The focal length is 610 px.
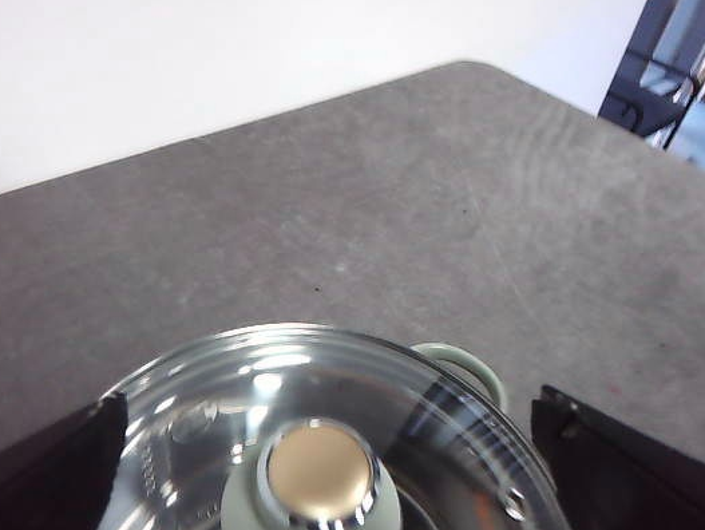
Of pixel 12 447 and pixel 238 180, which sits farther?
pixel 238 180

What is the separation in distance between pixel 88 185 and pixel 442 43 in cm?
59.5

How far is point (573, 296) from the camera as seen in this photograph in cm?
60.9

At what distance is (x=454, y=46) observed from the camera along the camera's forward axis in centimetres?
100.0

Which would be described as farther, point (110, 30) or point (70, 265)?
point (110, 30)

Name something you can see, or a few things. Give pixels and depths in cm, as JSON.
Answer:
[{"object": "knob", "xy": [315, 507], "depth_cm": 21.4}]

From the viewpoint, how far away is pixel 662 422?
504 millimetres

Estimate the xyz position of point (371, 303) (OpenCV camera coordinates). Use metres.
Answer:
(0.017, 0.036, 0.565)

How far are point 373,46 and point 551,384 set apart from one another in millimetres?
563

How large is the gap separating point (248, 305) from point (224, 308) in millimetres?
22

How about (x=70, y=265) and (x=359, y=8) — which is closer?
(x=70, y=265)

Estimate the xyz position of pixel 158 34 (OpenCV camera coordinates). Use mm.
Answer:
(-204, -242, 644)

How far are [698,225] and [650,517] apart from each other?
28.95 inches

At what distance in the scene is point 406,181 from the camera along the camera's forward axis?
2.403ft

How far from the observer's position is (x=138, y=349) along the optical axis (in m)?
0.491

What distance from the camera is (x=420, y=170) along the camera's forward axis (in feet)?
2.476

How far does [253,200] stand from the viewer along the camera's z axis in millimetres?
667

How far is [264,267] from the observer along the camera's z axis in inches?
23.08
